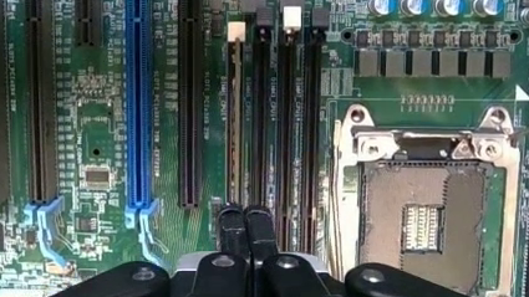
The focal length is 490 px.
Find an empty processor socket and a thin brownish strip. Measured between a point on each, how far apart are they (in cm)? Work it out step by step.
Empty processor socket: pixel (423, 210), depth: about 20.1 cm
Thin brownish strip: pixel (235, 116), depth: about 20.0 cm
Difference in the image plane: about 8.7 cm
Depth difference = 20.1 - 20.0 = 0.1 cm
Total distance = sqrt(difference in the image plane^2 + depth difference^2) = sqrt(8.7^2 + 0.1^2) = 8.7 cm
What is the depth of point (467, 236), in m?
0.201
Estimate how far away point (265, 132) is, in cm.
20.0
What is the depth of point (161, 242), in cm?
20.8
